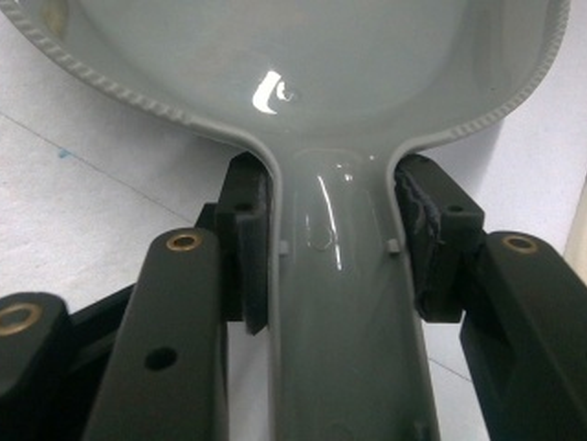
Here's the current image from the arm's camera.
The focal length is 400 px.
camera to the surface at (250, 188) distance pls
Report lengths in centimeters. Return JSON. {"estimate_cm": 8.9}
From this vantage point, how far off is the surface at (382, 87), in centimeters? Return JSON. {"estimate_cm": 13.0}
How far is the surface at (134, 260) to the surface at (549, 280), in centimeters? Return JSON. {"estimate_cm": 9.8}
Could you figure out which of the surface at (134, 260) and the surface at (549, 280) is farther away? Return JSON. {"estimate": "surface at (134, 260)"}
